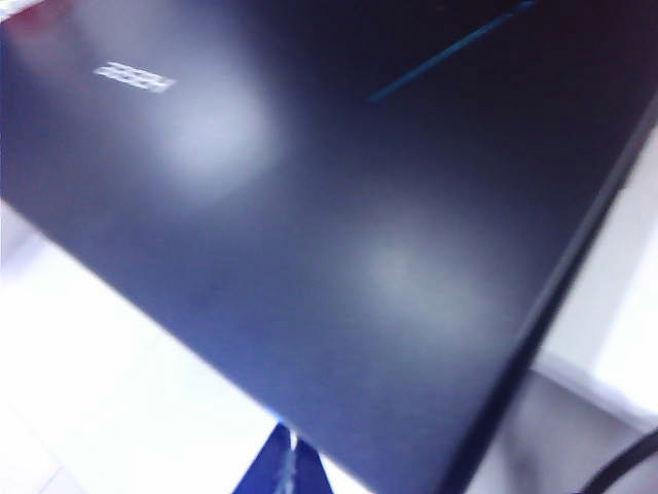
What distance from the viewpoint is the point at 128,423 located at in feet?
0.755

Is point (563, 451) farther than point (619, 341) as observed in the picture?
Yes

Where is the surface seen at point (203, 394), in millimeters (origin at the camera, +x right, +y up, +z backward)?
(-64, -72, -226)

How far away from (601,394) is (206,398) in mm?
169

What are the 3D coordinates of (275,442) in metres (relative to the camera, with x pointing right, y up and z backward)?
(-0.011, -0.036, -0.085)

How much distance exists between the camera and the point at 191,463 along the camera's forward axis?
0.684 ft

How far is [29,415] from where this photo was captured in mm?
249

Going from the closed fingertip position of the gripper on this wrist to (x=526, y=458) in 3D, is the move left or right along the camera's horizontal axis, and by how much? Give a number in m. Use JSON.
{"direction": "right", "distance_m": 0.082}

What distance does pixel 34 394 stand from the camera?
0.835 ft

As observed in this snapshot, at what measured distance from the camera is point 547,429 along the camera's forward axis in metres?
0.181

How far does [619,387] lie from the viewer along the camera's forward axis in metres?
0.123

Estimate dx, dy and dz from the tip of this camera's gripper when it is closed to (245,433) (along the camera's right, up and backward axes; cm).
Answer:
(-3.1, -4.6, -11.2)

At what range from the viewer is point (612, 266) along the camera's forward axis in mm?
140

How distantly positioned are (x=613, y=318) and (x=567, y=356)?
17 millimetres

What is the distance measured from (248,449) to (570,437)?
13.0 centimetres

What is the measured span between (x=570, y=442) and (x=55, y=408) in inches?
9.68

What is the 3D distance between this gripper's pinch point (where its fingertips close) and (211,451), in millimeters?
133

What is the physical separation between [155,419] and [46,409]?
6.9cm

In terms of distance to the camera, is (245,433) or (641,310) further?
(245,433)

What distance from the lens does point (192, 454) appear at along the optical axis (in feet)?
0.692

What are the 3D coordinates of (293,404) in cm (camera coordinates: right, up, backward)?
(-1.0, -3.7, -10.8)

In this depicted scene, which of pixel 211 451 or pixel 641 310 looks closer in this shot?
pixel 641 310

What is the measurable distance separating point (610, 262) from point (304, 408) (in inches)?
3.95

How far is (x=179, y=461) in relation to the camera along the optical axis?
21.1 centimetres
